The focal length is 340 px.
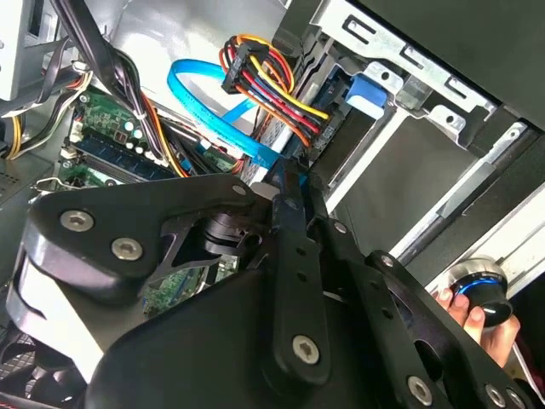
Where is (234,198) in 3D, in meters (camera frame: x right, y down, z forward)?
(-0.011, -0.001, 0.105)

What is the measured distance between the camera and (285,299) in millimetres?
72

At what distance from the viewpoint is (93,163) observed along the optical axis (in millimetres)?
298

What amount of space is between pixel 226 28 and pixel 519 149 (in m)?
0.22

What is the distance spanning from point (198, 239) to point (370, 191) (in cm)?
19.3

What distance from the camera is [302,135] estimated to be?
5.98 inches

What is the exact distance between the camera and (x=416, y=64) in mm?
123

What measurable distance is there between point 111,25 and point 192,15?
0.233 feet

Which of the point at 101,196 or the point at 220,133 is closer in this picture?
the point at 101,196

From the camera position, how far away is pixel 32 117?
0.30 meters

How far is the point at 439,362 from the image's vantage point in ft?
0.31

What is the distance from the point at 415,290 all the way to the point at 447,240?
0.06 m

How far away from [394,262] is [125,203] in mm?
91

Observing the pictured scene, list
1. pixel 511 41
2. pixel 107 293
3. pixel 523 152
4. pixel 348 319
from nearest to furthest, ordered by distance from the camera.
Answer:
pixel 107 293
pixel 348 319
pixel 511 41
pixel 523 152

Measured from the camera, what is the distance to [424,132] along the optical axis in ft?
0.74

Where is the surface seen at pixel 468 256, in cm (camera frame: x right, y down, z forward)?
(22.8, 6.2, 38.6)

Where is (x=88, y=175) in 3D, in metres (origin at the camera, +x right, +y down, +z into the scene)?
(-0.176, -0.026, 0.323)

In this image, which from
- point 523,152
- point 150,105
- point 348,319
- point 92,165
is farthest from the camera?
point 92,165

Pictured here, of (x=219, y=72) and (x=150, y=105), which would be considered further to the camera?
(x=150, y=105)

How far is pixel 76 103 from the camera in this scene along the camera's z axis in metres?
0.28

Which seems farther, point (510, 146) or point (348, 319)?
point (510, 146)

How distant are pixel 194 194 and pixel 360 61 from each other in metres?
0.09

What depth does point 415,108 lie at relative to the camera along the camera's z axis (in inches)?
5.80
